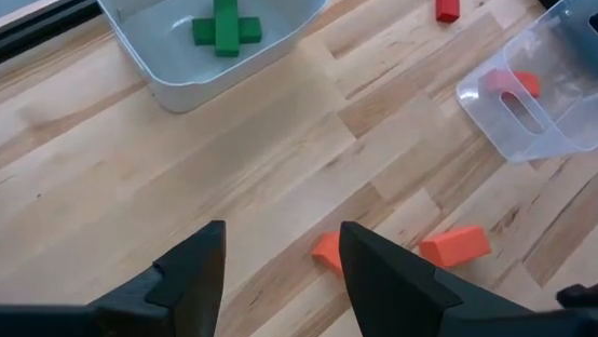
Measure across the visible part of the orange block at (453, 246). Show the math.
Physical size ≈ 3.4 cm
Endpoints: (449, 231), (459, 264)
Size in pixels = √((459 − 449)² + (264 − 231)²) = 34 px
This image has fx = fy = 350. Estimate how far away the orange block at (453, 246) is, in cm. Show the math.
Distance = focal length × physical size ÷ size in pixels = 350 × 3.4 ÷ 34 = 35.0 cm
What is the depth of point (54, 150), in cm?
33.6
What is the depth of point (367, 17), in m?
0.437
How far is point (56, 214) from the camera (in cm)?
32.5
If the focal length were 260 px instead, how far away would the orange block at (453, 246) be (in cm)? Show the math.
Distance = focal length × physical size ÷ size in pixels = 260 × 3.4 ÷ 34 = 26.0 cm
